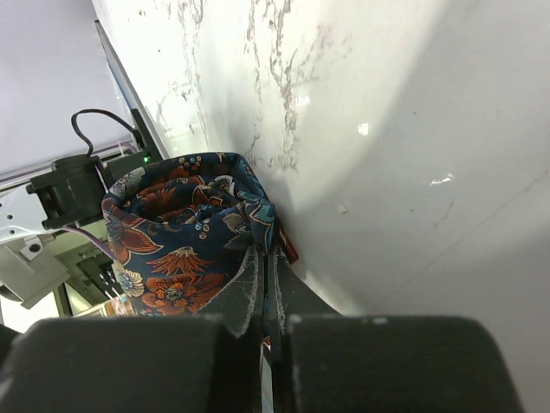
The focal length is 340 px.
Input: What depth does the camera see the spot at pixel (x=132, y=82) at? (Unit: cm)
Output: roughly 44.9 cm
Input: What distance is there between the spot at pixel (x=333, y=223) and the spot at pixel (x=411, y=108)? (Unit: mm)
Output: roughly 52 mm
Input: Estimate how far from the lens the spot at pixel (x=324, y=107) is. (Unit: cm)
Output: roughly 9.1 cm
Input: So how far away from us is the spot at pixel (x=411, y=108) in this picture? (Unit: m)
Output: roughly 0.065 m
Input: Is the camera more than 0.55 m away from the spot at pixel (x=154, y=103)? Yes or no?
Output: no
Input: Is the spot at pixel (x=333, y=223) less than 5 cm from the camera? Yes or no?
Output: no
